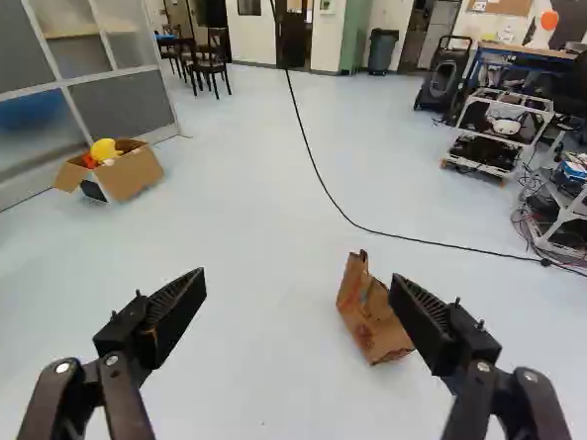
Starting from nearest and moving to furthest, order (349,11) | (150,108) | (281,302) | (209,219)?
(281,302) → (209,219) → (150,108) → (349,11)

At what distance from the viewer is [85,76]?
1731mm

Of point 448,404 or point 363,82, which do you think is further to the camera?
point 363,82

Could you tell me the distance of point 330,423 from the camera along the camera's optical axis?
77.5 cm

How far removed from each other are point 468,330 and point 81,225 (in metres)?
1.978

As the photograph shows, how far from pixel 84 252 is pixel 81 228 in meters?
0.248

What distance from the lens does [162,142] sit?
2490mm

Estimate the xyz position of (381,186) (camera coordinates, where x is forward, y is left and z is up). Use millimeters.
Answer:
(1917, -711, 273)

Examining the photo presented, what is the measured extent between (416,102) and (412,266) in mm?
3341

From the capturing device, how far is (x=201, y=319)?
1.041m

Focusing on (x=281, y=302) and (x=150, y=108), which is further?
(x=150, y=108)

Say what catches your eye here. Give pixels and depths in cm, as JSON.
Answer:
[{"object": "pale blue floor", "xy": [258, 372], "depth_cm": 89.2}]

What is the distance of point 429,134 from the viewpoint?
2.850 metres

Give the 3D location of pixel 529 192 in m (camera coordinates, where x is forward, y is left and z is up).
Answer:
(1.710, -1.748, 0.206)

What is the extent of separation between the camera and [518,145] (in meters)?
1.745

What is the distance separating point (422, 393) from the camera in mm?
841

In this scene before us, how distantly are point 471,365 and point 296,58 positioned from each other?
7.274 metres

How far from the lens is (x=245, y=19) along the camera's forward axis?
5.964 metres
